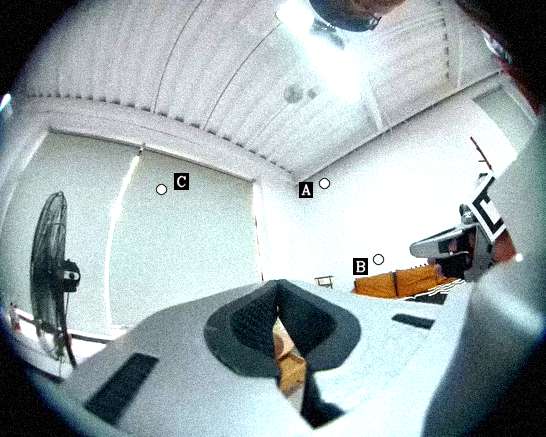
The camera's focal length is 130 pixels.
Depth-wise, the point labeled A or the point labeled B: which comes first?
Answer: point labeled B
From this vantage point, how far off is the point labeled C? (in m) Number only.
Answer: 1.17
